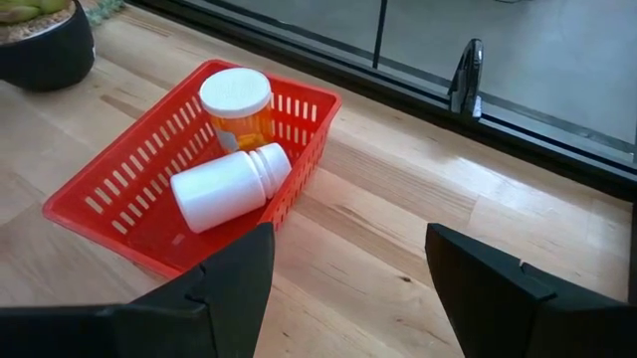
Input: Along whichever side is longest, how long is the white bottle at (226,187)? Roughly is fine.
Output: My estimate is 7 cm.
